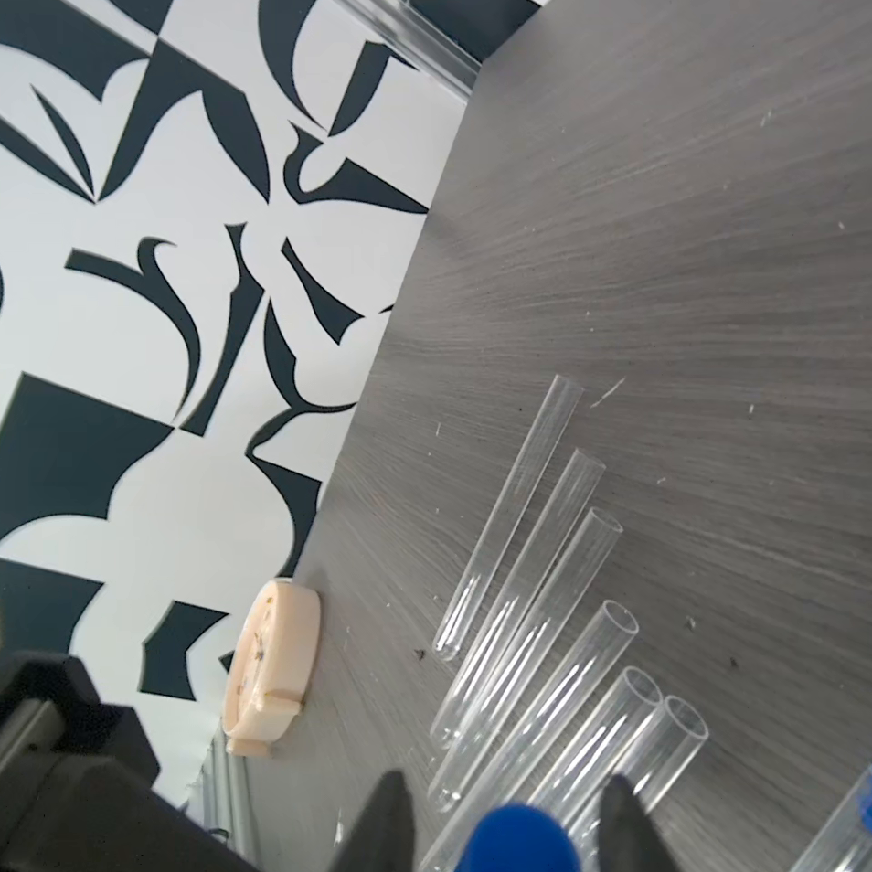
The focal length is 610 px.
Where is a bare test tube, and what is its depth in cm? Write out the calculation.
Location: (564, 389)
Opposite edges: (439, 656), (570, 379)
Size in pixels = sqrt((570 - 439)**2 + (656 - 379)**2) = 306 px
Real size ~ 16.2 cm
Distance from the camera = focal length * real size / size in pixels = 610 * 16.2 / 306 = 32.3 cm
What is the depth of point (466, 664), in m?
0.32
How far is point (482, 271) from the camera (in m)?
0.49
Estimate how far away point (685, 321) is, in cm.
26.2
